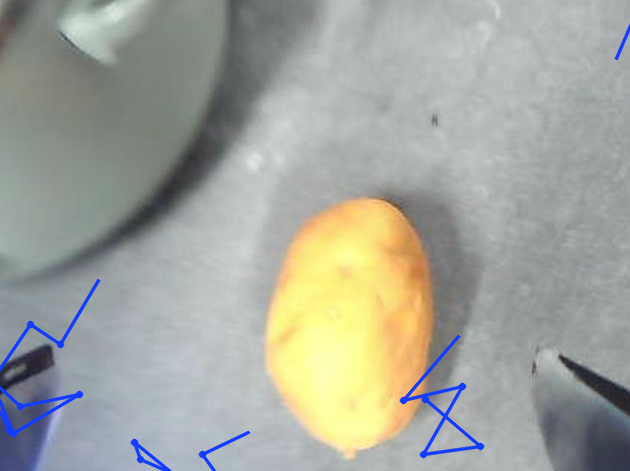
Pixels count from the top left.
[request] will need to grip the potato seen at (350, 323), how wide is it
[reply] Around 62 mm across.
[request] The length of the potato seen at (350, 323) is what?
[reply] Around 94 mm, longest side.
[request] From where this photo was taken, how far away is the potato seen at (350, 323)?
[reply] About 235 mm.
